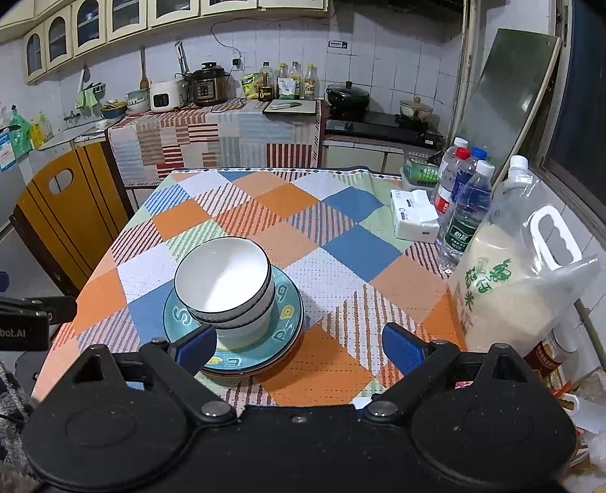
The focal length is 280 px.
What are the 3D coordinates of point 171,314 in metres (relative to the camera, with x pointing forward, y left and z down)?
(0.374, 0.184, 0.076)

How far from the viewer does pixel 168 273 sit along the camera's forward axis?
0.501 m

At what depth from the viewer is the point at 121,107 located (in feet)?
4.802

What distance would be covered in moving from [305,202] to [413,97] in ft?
4.946

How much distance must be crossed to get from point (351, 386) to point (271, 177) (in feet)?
2.018

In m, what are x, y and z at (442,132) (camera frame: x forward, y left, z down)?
(1.480, -0.910, -0.824)

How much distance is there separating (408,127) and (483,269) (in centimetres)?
143.9

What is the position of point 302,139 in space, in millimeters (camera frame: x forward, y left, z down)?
(1428, -20, -664)

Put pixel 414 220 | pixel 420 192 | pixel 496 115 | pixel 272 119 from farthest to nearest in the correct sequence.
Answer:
pixel 272 119 > pixel 496 115 > pixel 420 192 > pixel 414 220

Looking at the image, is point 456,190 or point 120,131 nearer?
point 456,190

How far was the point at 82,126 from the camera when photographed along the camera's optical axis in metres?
1.595

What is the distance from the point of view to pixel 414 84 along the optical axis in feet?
4.899

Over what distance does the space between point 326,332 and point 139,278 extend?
36.7 cm

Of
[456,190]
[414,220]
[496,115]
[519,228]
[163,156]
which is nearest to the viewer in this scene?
[519,228]

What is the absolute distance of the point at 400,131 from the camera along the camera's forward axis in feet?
4.612

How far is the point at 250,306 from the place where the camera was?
1.017 feet

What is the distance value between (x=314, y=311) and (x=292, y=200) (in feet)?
1.114

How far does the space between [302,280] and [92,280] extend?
0.442 meters

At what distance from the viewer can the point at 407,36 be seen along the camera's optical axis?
1.274 m

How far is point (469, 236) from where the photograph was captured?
0.435 metres

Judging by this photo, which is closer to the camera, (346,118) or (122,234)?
(122,234)

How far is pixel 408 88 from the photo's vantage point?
4.980 feet

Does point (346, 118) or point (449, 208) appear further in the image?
point (346, 118)
